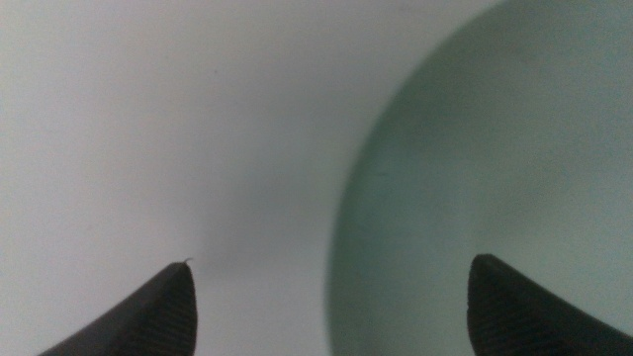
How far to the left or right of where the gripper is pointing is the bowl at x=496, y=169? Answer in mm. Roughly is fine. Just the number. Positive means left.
-57
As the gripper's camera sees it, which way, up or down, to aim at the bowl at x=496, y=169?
up
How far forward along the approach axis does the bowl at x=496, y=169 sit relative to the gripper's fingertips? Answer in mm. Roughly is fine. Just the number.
44
